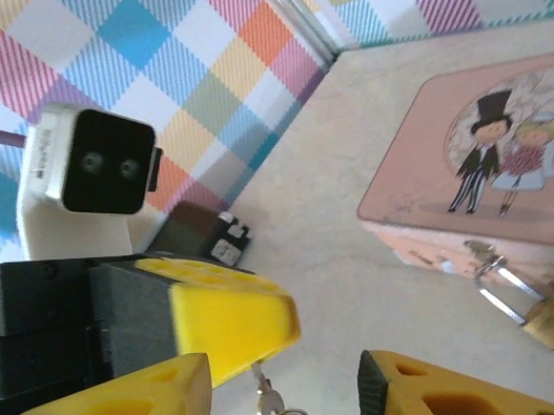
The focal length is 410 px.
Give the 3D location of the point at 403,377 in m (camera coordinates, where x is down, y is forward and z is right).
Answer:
(0.031, 0.074, 0.023)

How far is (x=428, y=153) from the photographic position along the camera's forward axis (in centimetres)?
36.8

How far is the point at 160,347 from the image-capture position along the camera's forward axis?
0.129 meters

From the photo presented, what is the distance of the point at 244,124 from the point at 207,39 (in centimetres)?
16.7

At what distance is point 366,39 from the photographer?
77.0cm

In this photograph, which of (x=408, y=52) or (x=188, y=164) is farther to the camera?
(x=188, y=164)

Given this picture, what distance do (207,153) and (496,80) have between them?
21.32 inches

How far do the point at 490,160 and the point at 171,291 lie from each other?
0.281 metres

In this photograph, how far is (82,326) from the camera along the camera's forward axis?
152mm

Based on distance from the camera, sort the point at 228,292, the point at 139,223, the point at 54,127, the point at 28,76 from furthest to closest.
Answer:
the point at 139,223 → the point at 28,76 → the point at 54,127 → the point at 228,292

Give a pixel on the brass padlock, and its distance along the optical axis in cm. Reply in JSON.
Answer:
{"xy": [548, 323], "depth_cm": 28.6}

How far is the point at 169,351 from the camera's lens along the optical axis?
127 millimetres

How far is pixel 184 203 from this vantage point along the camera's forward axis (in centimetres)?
74.3

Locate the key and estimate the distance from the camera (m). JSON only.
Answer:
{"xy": [266, 390], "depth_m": 0.140}

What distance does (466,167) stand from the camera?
12.97 inches

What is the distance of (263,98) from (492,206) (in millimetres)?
606

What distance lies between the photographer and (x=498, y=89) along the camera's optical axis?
0.352 m

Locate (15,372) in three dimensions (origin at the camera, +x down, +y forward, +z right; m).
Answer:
(0.054, 0.132, -0.085)
